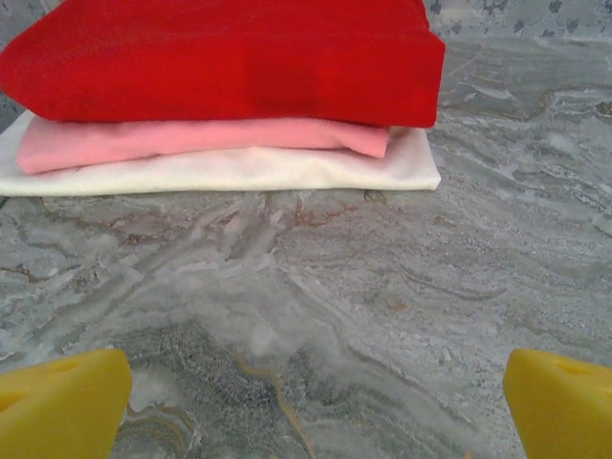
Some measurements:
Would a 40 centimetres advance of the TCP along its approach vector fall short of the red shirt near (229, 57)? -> nope
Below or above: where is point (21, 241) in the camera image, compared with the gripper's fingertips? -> Point (21, 241) appears above the gripper's fingertips in the camera image.
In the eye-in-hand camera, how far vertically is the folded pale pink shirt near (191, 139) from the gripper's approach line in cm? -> Move 2.5 centimetres up.
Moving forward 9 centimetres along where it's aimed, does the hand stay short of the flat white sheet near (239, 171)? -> yep
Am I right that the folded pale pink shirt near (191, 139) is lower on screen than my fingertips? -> Nope.
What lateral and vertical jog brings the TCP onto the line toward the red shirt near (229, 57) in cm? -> Roughly 4.6 centimetres to the left and 6.9 centimetres up.
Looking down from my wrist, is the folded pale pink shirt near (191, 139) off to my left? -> yep
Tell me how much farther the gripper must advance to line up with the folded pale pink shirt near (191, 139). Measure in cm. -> 15.4 centimetres forward.
